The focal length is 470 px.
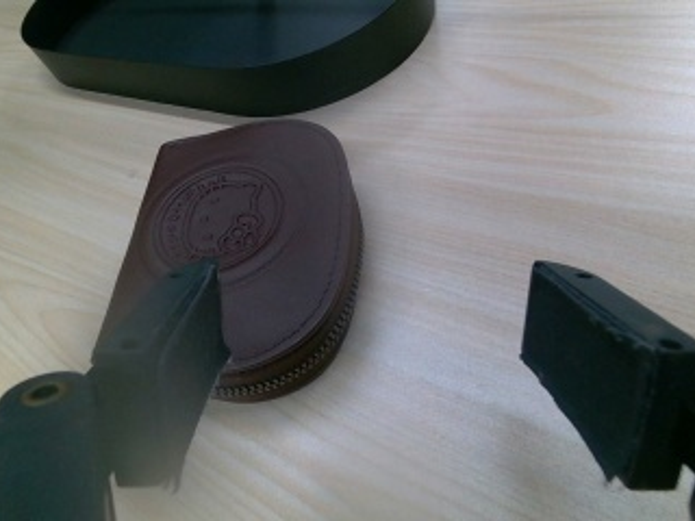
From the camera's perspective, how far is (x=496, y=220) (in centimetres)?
17.5

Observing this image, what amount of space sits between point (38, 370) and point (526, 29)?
0.266 m

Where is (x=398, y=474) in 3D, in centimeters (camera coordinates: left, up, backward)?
(-1.4, -6.1, -13.5)

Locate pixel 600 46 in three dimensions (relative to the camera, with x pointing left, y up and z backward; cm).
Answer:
(-11.2, 9.5, -21.2)

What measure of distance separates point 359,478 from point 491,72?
18.2 cm

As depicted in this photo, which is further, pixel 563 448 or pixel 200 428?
pixel 200 428

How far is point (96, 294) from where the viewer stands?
19.9 cm

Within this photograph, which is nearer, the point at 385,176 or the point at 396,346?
the point at 396,346

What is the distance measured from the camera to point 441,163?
0.196 metres

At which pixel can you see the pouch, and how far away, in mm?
(246, 248), 157 mm

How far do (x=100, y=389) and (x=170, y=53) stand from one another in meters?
0.290

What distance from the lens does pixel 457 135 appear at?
0.203 metres

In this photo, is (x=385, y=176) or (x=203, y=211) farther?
(x=385, y=176)

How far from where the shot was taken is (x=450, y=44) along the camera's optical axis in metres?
0.238

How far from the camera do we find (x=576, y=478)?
0.125 m

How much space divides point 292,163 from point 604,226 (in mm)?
112

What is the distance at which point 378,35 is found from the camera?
0.218 m

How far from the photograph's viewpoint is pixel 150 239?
0.553 ft
